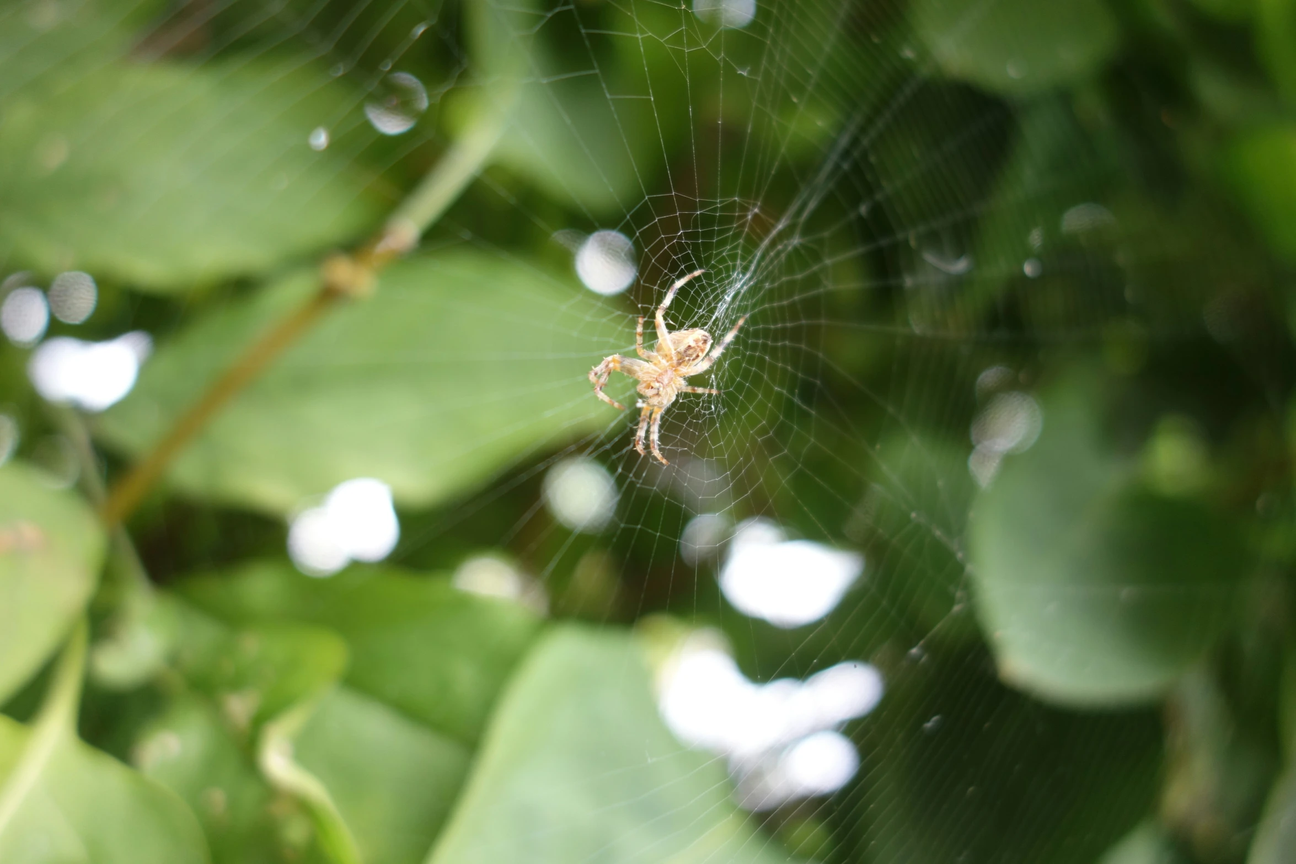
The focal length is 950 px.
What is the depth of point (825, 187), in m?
0.175
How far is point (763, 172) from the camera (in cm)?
17.5
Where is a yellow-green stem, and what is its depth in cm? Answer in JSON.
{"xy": [326, 298], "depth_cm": 13.8}
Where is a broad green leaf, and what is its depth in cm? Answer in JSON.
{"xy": [385, 385], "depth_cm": 14.7}
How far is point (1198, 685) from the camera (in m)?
0.159
